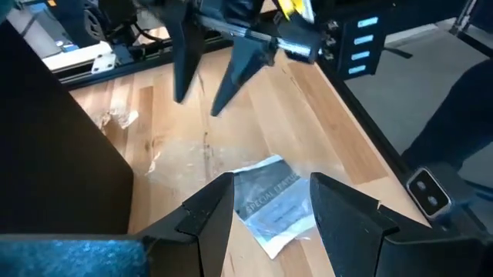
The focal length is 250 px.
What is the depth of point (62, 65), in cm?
58.4
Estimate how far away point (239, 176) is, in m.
0.340
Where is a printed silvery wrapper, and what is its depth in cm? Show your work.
Position in the image: (274, 204)
Edges: (250, 166), (301, 233)
Size in pixels = sqrt((301 - 250)^2 + (233 - 166)^2) = 84 px
True size ≈ 10.8 cm
Distance from the camera = focal length * true size / size in pixels = 250 * 10.8 / 84 = 32.1 cm
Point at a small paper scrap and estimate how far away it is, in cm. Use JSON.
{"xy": [119, 118], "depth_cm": 45.8}
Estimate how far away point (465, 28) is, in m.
1.636
